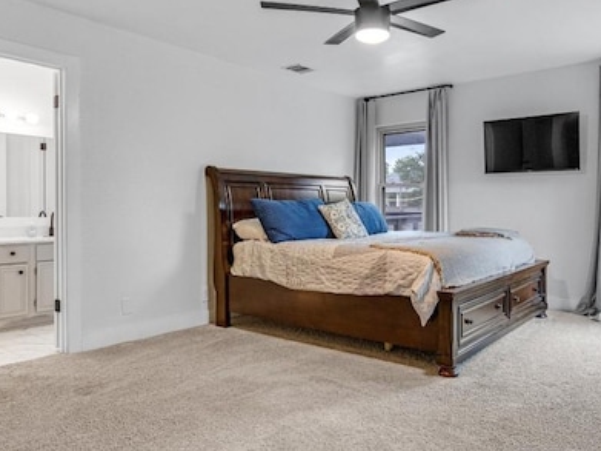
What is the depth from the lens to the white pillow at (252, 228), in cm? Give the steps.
Edge pixels: (232, 229), (264, 230)
Actual size across the line of sight: about 29.0 cm
Size in pixels = sqrt((264 - 232)^2 + (230 - 229)^2) = 32 px
Focal length: about 490 px
Depth = focal length * actual size / size in pixels = 490 * 29.0 / 32 = 444.1 cm
